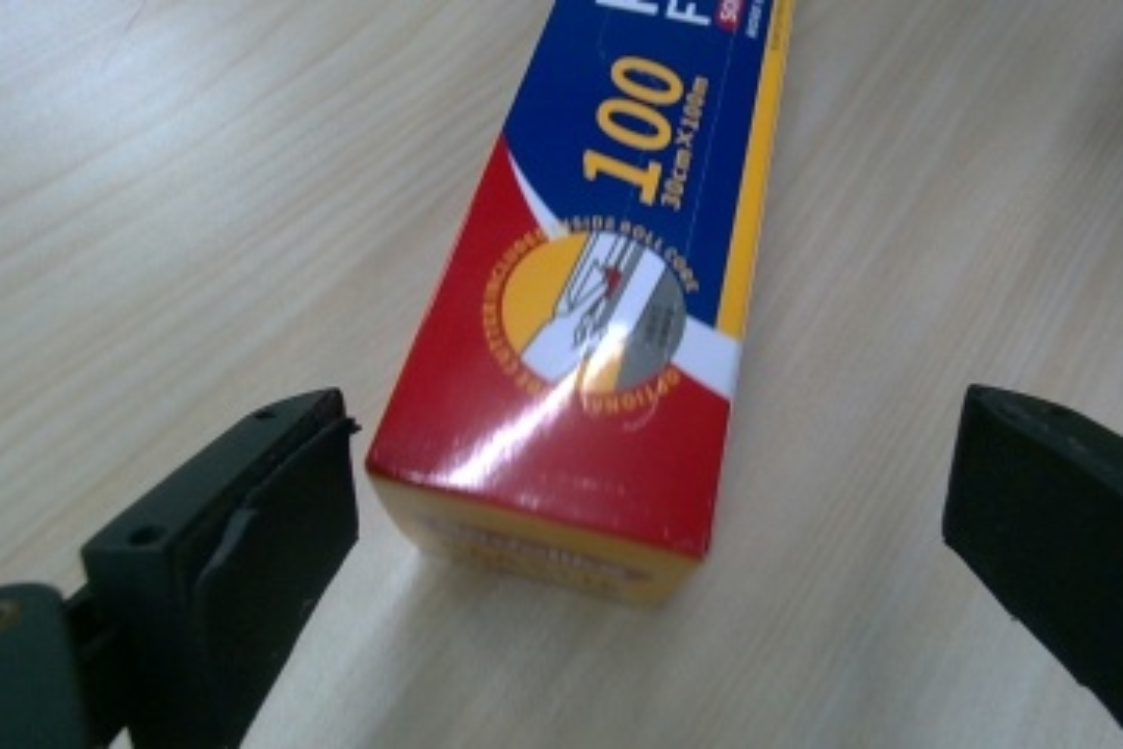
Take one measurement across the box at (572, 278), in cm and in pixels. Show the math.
Real size ≈ 5.1 cm
Edge pixels: (449, 259), (745, 307)
Size in the image = √((745 − 449)² + (307 − 259)²) = 300 px
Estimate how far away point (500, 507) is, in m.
0.100
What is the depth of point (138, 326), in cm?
16.3
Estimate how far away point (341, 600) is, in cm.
14.1
